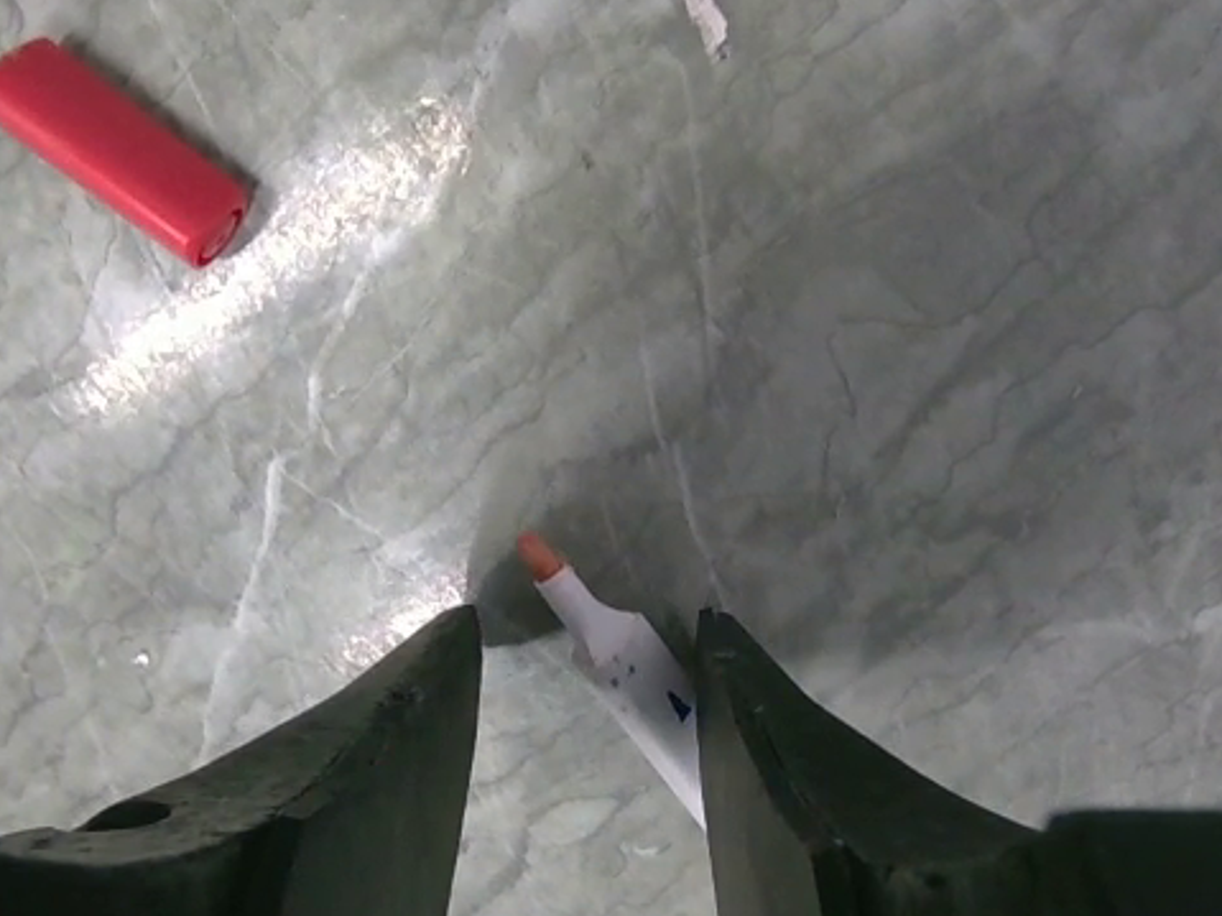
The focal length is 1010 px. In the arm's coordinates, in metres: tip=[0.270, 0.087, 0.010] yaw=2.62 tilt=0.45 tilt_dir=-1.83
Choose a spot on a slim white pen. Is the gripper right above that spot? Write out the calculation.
Slim white pen: at (626, 659)
Going straight down, the gripper lands at: (586, 632)
Error right in the picture ≈ 0.006 m
Error up in the picture ≈ -0.005 m
Picture right, in the arm's axes = (cos(yaw), sin(yaw)) = (cos(2.62), sin(2.62)) = (-0.867, 0.498)
Picture up, in the arm's axes = (-sin(yaw), cos(yaw)) = (-0.498, -0.867)
Move = error right × picture right + error up × picture up = 0.006 × (-0.867, 0.498) + (-0.005) × (-0.498, -0.867) = (-0.003, 0.007) m
Target = tip + move = (0.270, 0.087) + (-0.003, 0.007) = (0.267, 0.094) m
Distance to move = √((-0.003)² + 0.007²) = 0.008 m
Lined up (within 0.02 m)? 0.008 < 0.02, so yes
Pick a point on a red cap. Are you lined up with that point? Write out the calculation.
Red cap: at (42, 93)
Going straight down, the gripper lands at: (586, 632)
Error right in the picture ≈ -0.063 m
Error up in the picture ≈ 0.076 m
Picture right, in the arm's axes = (cos(yaw), sin(yaw)) = (cos(2.62), sin(2.62)) = (-0.867, 0.498)
Picture up, in the arm's axes = (-sin(yaw), cos(yaw)) = (-0.498, -0.867)
Move = error right × picture right + error up × picture up = -0.063 × (-0.867, 0.498) + 0.076 × (-0.498, -0.867) = (0.017, -0.097) m
Target = tip + move = (0.270, 0.087) + (0.017, -0.097) = (0.287, -0.010) m
Distance to move = √(0.017² + (-0.097)²) = 0.098 m
Lined up (within 0.02 m)? 0.098 ≥ 0.02, so no
